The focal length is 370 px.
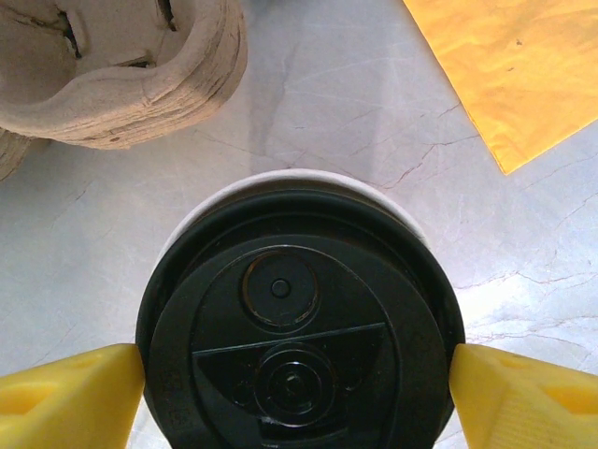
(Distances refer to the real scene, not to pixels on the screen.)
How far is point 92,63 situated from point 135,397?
146 mm

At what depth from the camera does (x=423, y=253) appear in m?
0.091

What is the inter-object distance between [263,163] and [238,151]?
0.64 inches

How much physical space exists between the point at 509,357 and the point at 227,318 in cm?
6.4

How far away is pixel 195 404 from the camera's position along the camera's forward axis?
8.7 centimetres

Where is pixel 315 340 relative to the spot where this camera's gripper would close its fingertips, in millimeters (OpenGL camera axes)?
(4, 9, 8)

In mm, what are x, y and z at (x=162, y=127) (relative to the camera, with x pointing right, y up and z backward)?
(-56, 42, -157)

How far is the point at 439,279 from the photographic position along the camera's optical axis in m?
0.092

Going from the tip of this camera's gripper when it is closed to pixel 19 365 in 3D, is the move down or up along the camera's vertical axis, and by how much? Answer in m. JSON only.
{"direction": "down", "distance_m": 0.053}

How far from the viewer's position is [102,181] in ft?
0.714

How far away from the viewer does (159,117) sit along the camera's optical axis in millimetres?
145

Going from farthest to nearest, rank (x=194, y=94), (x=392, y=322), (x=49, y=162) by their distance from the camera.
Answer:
(x=49, y=162)
(x=194, y=94)
(x=392, y=322)

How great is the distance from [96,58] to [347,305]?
15.9 centimetres

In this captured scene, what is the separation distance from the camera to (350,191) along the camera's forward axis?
10.1 cm

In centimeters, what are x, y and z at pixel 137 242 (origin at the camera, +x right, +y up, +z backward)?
(-9.3, -1.0, -21.9)

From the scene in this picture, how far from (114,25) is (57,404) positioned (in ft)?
0.526

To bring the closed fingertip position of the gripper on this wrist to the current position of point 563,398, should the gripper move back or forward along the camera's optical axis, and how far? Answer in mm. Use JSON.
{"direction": "back", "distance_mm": 23}

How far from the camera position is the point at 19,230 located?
0.223 metres

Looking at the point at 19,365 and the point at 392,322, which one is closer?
the point at 392,322

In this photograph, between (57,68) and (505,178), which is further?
(505,178)

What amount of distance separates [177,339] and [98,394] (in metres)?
0.019

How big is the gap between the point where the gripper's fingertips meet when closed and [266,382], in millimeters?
11

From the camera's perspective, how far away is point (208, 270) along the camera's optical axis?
82 mm

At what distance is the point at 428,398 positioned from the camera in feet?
0.276

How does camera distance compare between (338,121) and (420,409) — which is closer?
(420,409)

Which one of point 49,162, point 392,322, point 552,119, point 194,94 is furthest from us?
point 49,162

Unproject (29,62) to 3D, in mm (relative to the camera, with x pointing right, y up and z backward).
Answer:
(-106, 65, -145)
